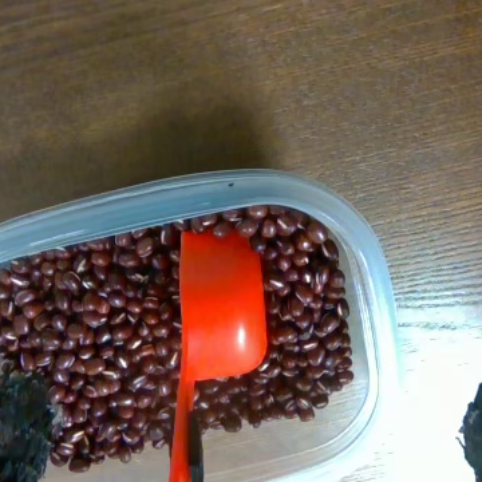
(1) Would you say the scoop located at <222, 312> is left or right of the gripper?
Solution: left
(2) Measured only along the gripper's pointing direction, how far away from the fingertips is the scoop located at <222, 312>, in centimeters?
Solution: Still 4.9 centimeters.
